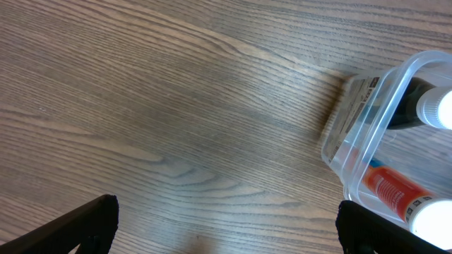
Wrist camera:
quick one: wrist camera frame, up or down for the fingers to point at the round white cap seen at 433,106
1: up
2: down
1: up
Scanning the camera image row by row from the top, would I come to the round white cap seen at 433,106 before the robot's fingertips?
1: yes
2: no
1: yes
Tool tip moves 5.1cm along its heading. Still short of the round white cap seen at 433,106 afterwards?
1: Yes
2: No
1: Yes
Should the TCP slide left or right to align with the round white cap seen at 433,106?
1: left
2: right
2: right
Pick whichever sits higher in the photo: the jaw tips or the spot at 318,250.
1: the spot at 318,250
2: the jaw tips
2: the jaw tips
